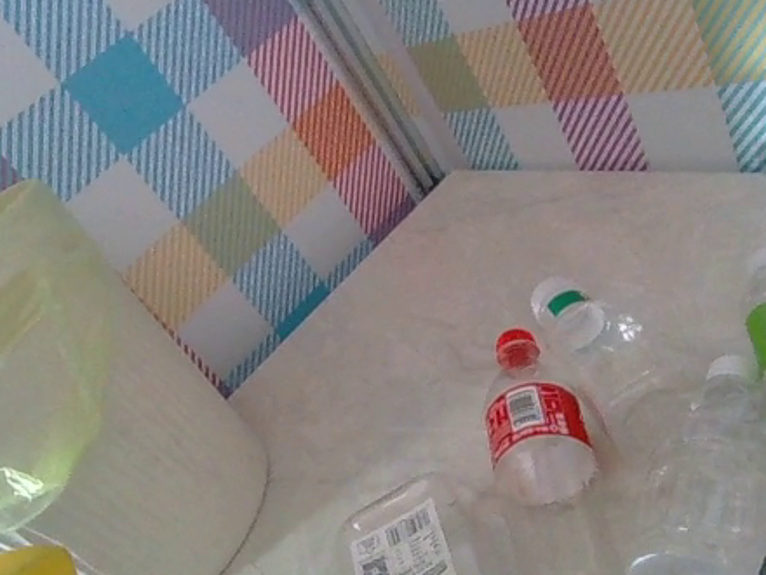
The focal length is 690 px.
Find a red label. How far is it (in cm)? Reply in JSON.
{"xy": [538, 408], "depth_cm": 41.3}
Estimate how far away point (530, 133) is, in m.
0.732
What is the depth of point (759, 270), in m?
0.419
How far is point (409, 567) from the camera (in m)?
0.389
